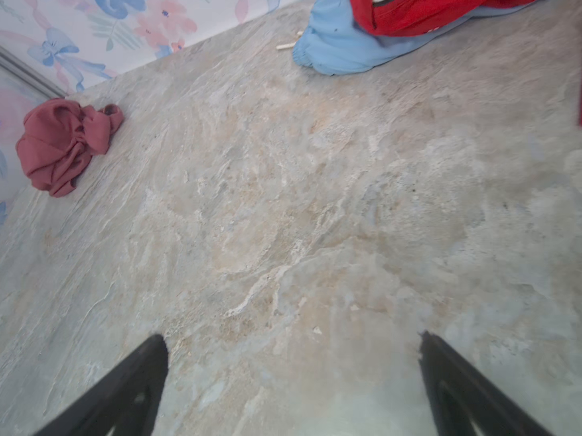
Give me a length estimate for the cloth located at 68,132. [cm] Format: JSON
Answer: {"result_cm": 17.1}
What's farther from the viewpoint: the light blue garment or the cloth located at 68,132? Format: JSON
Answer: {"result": "cloth"}
